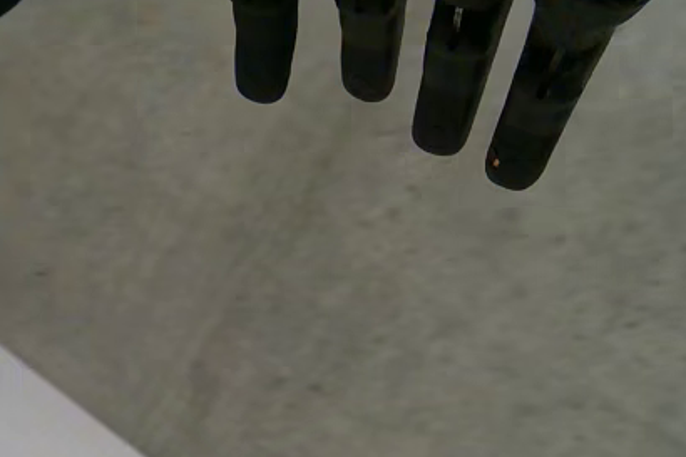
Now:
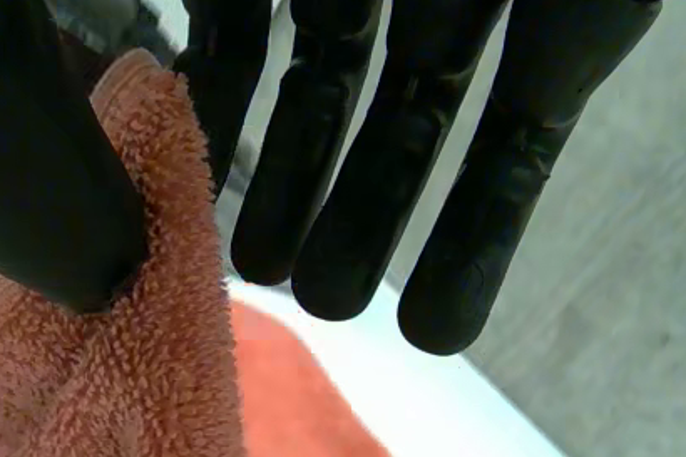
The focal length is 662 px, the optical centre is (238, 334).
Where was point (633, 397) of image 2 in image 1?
[262, 441]
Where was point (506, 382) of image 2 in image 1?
[154, 448]
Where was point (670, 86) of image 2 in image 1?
[241, 149]
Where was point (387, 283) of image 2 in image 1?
[25, 365]
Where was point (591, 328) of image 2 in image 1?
[217, 382]
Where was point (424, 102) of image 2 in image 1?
moved
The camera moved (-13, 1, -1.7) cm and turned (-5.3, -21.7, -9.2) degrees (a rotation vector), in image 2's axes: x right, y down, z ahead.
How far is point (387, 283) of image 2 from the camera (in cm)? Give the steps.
Match in image 1: (25, 365)
Lens distortion: small
Without the rotation = (25, 365) rotated by (5.3, 21.7, 9.2) degrees = (284, 290)
Shift in x = 284 − 387 = -103 px
Pixels from centre = 284 − 238 = 46 px
Depth = (focal length × move right − pixels from centre × move ahead) ÷ shift = (662 × (-13) − 46 × (-1.7)) ÷ (-103) = (-8606 − (-78.2)) ÷ (-103) = -8527.8 ÷ (-103) = 82.8 cm
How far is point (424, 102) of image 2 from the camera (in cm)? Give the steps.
Match in image 1: it moved, so can't triangulate
Estimated depth ≈ 12.2 cm
